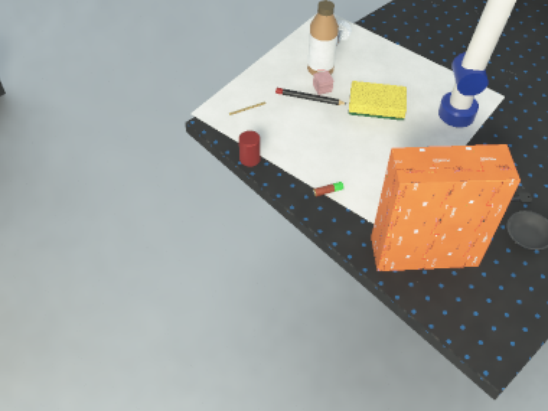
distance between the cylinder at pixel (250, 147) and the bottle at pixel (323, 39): 10.7 inches
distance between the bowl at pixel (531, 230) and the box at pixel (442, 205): 10.4 inches
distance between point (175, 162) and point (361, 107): 40.5 inches
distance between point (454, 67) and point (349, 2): 63.9 inches
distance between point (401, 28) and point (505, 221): 20.6 inches
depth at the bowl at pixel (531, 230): 40.8 inches
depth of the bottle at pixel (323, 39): 46.8 inches
